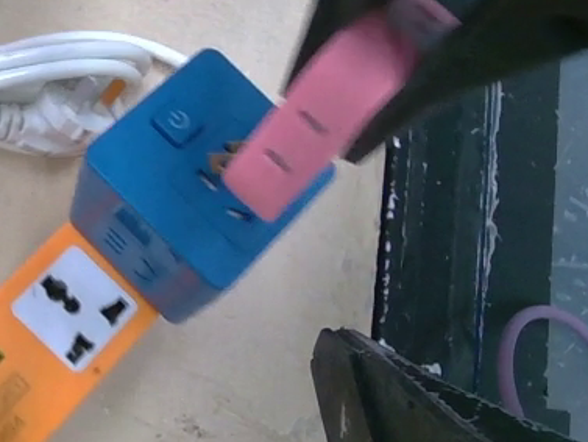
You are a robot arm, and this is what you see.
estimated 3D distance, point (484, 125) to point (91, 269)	261 mm
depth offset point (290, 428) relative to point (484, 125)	-82 mm
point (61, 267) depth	229 mm
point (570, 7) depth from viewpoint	106 mm
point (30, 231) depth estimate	278 mm
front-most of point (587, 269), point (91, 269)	point (91, 269)
